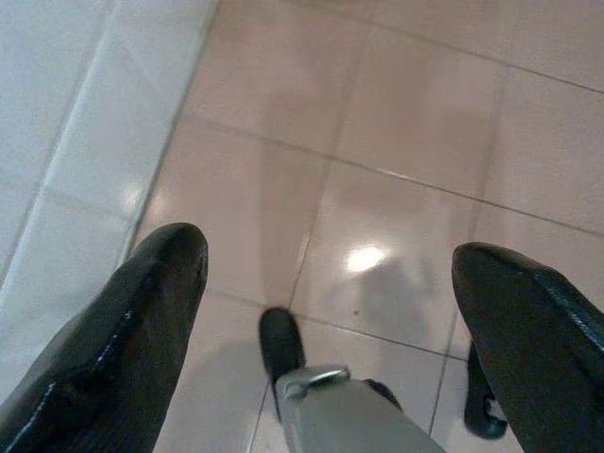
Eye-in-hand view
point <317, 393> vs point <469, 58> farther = point <469, 58>
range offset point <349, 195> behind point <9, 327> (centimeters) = 30
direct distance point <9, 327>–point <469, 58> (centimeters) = 82
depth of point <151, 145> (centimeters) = 61
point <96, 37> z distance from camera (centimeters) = 41
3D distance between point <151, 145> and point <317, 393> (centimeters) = 48
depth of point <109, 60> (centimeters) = 44
